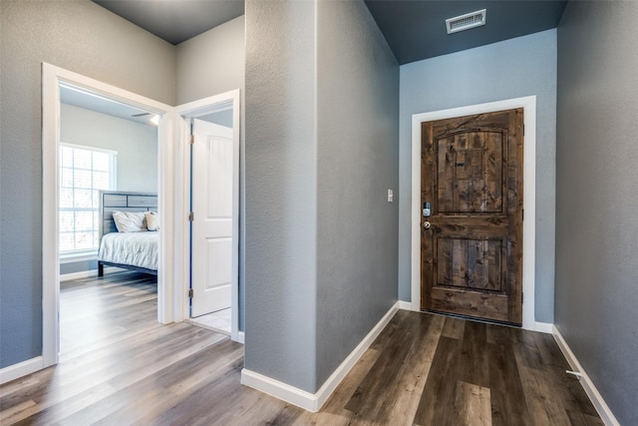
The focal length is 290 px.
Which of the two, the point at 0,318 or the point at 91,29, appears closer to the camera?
the point at 0,318

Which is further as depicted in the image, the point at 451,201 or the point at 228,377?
the point at 451,201

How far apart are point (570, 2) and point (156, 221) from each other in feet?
19.3

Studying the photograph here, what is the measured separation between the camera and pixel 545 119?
255 centimetres

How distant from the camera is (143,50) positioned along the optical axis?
2604 mm

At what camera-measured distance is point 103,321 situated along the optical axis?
9.12 ft

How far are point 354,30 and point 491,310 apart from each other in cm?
270

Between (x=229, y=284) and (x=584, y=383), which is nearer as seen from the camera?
(x=584, y=383)

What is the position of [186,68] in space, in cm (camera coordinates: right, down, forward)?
(-126, -138, 279)

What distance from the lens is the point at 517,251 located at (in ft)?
8.77

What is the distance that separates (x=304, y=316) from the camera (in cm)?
159

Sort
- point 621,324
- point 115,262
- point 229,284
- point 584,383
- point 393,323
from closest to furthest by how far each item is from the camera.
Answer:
point 621,324, point 584,383, point 393,323, point 229,284, point 115,262

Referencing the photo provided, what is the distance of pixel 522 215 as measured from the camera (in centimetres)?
265

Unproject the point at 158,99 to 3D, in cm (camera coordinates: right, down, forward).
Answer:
(-149, -105, 271)

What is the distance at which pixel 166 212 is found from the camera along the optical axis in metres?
2.75

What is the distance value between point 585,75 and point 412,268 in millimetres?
2065

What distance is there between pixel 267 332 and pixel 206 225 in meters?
1.63

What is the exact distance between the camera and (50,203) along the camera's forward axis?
2000 millimetres

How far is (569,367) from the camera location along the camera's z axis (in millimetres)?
1973

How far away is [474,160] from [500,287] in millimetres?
1234

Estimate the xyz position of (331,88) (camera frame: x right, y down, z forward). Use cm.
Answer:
(7, -73, 172)

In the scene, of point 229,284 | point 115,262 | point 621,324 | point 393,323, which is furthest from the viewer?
point 115,262

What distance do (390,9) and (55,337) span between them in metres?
3.42
